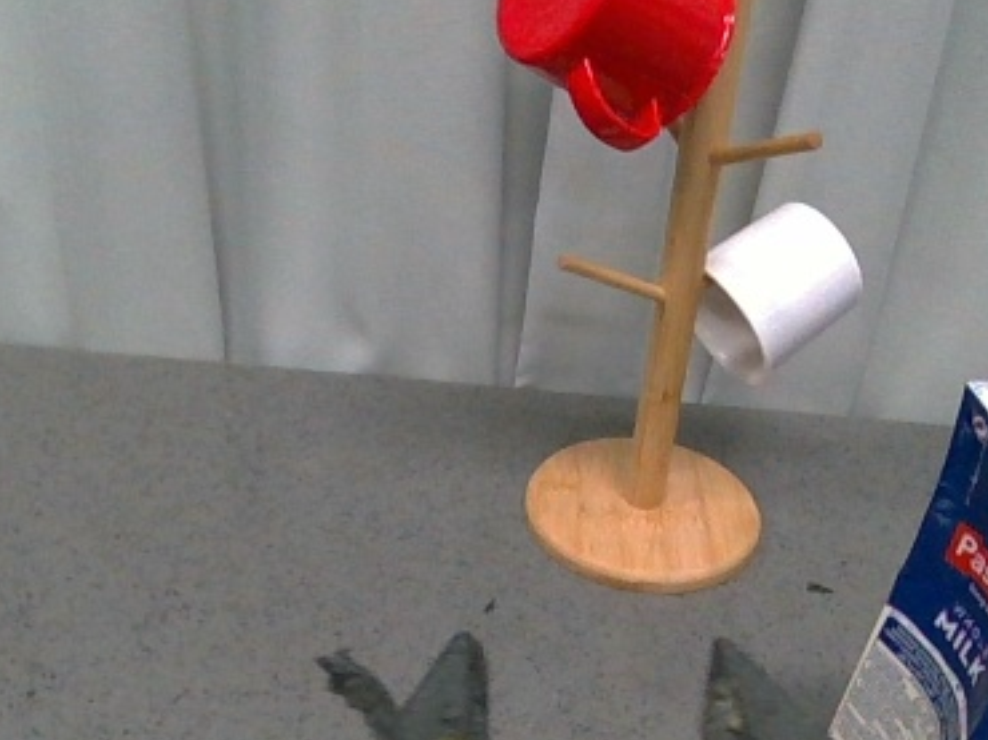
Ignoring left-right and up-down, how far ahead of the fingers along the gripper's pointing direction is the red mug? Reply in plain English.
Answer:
13.8 inches along the approach axis.
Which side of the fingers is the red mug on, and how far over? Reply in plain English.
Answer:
1.7 inches right, more or less.
